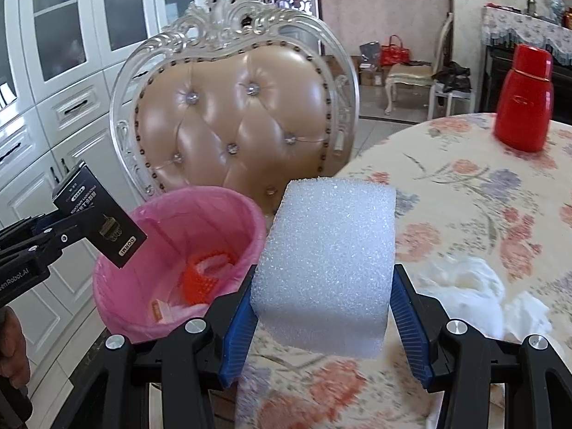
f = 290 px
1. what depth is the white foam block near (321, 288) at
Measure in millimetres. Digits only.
93
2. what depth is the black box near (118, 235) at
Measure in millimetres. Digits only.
179
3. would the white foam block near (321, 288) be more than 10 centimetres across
No.
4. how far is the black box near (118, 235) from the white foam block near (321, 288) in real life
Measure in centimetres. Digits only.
18.4
